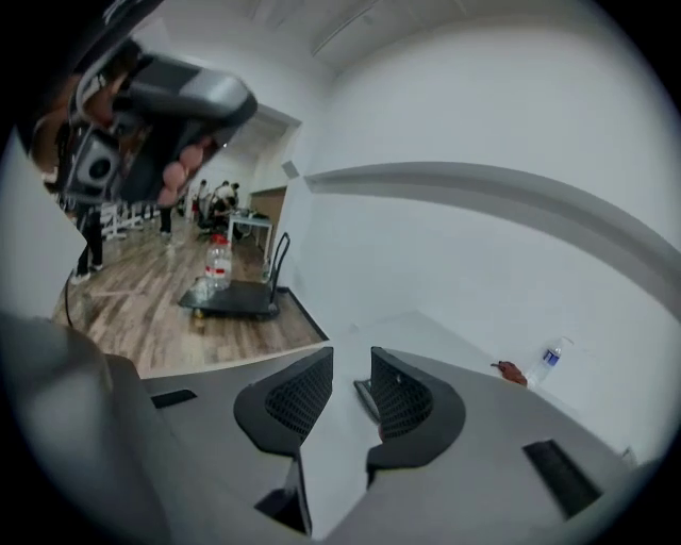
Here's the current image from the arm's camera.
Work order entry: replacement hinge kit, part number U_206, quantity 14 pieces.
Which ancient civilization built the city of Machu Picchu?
The Inca civilization built Machu Picchu.
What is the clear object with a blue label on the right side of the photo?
It is a plastic bottle.
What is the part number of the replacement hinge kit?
U_206
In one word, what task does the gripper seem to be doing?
Grasping
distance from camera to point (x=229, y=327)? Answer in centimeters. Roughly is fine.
104
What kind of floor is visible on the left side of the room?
Wood-look plank flooring
